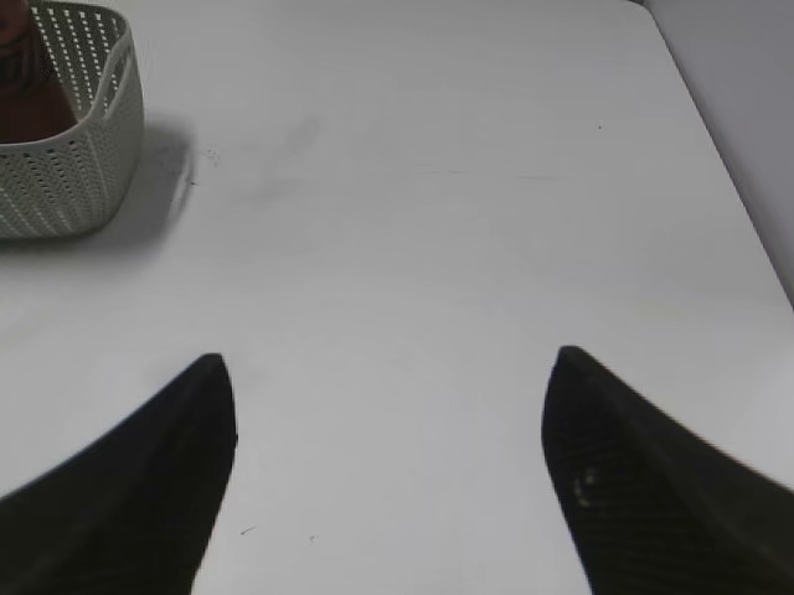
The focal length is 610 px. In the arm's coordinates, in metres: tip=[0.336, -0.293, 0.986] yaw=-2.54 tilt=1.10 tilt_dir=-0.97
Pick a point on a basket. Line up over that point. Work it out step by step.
Basket: at (62, 174)
Spot straight below the gripper: below the picture
Gap right in the picture ~ -0.181 m
Gap up in the picture ~ 0.207 m
Picture right, in the arm's axes = (cos(yaw), sin(yaw)) = (cos(-2.54), sin(-2.54)) = (-0.824, -0.566)
Picture up, in the arm's axes = (-sin(yaw), cos(yaw)) = (0.566, -0.824)
Move = gap right * picture right + gap up * picture up = -0.181 * (-0.824, -0.566) + 0.207 * (0.566, -0.824) = (0.266, -0.068) m
Target = tip + move = (0.336, -0.293) + (0.266, -0.068) = (0.602, -0.361) m
Length of the move = sqrt(0.266**2 + (-0.068)**2) = 0.275 m
Lined up before moving (within 0.02 m)? 0.275 >= 0.02, so no
